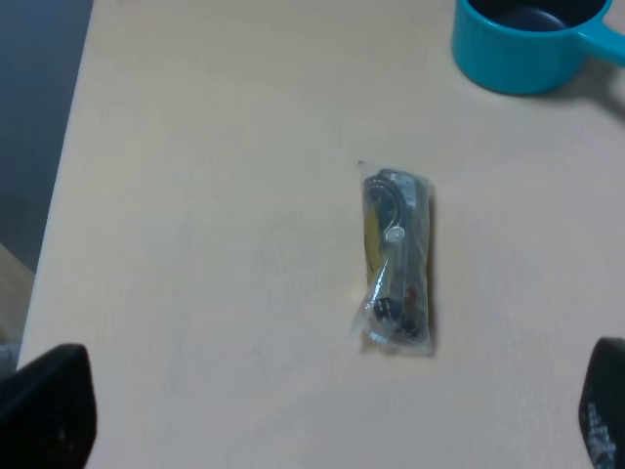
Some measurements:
Camera-to-packet at (395, 258) range?
(A) 37 centimeters
(B) 76 centimeters
=> A
Does the pot at (527, 39) or the spot at (394, 253) sit farther from the camera?
(A) the spot at (394, 253)
(B) the pot at (527, 39)
=> B
Is the spot at (581, 209) or the spot at (559, 419) the nearer one?
(A) the spot at (559, 419)
(B) the spot at (581, 209)
=> A
Find the distance between the spot at (210, 276) and the camera.
(A) 21 centimeters
(B) 41 centimeters
(C) 82 centimeters
=> B
At what distance from the camera does the spot at (598, 34) appear?
(A) 29 centimeters
(B) 43 centimeters
=> B
Distance, the spot at (319, 120) to the packet at (395, 258)?
(A) 9 centimeters
(B) 17 centimeters
=> B
What distance is there between the spot at (394, 253) and the pot at (527, 39)?
(A) 20 centimeters
(B) 10 centimeters
=> A
